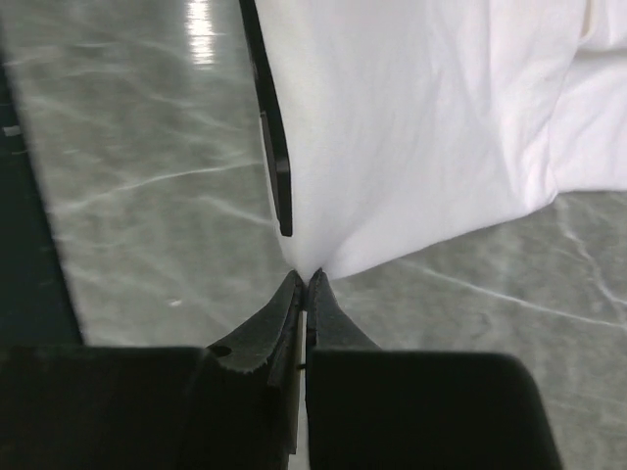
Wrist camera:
> Which is the far one, the spot at pixel column 1, row 309 or the spot at pixel column 500, row 61?
The spot at pixel column 1, row 309.
> Estimate how far from the lens the spot at pixel column 104, row 222 is.
0.259 m.
> For the spot at pixel column 11, row 165 and the spot at pixel column 250, row 352, which is farther from the camera?
The spot at pixel column 11, row 165.
> is the spot at pixel column 108, row 383 nearer to camera compared to the spot at pixel column 497, row 54
Answer yes or no.
Yes.
